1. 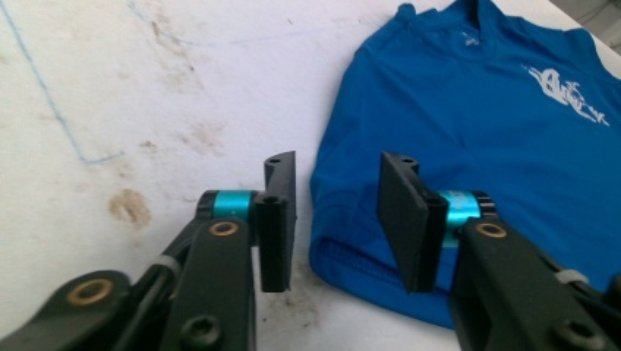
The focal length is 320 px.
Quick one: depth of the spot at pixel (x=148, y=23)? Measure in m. 0.168 m
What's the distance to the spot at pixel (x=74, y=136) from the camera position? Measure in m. 0.120 m
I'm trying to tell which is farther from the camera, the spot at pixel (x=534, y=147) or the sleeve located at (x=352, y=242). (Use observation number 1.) the spot at pixel (x=534, y=147)
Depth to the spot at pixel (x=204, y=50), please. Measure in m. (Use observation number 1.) 0.171 m
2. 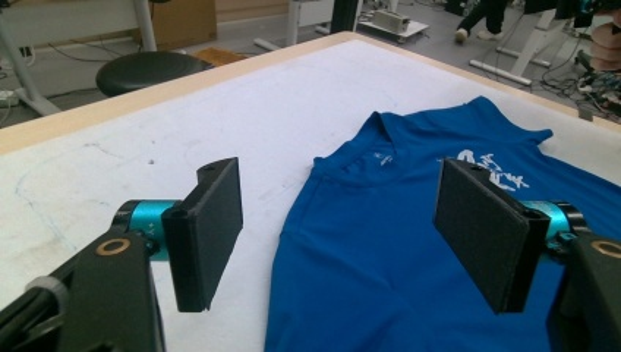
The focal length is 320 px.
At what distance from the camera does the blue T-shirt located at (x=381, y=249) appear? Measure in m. 0.248 m
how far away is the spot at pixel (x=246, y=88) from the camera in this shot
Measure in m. 0.434 m
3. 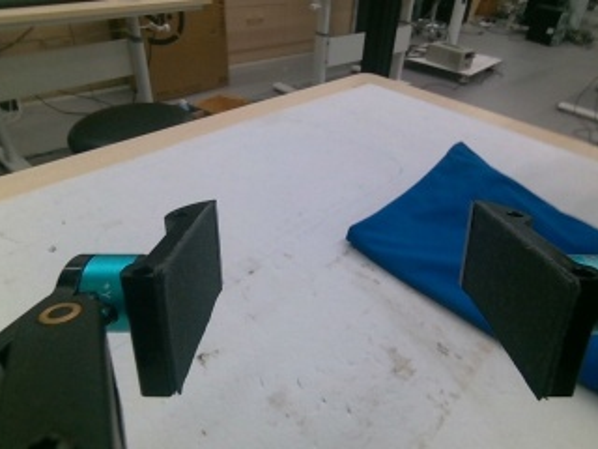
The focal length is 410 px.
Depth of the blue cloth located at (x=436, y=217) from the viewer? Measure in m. 0.348 m
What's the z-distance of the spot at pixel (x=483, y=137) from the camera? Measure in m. 0.505 m
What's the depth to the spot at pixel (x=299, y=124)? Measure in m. 0.504 m
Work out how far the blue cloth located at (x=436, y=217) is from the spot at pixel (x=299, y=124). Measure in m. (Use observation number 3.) 0.229 m
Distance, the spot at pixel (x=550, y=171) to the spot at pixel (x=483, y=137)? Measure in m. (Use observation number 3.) 0.092 m
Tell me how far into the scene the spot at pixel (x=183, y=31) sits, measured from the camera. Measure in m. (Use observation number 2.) 2.079 m
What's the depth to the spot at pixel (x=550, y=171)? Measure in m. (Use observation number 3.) 0.445 m
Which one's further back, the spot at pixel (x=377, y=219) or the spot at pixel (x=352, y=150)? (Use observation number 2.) the spot at pixel (x=352, y=150)
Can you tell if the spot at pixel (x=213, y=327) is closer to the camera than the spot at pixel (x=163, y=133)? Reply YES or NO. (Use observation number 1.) YES
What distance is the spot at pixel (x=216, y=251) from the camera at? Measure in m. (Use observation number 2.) 0.086 m
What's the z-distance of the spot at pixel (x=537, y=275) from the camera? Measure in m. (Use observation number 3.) 0.077 m
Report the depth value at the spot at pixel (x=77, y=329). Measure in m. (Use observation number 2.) 0.047 m
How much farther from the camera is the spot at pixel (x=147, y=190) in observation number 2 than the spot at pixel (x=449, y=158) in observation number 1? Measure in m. 0.090 m
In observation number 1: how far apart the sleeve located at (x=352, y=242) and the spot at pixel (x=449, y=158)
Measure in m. 0.096 m
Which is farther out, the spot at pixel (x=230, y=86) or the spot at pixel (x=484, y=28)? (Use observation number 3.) the spot at pixel (x=484, y=28)
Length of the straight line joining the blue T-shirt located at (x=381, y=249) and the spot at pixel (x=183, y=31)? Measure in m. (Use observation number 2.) 2.266 m
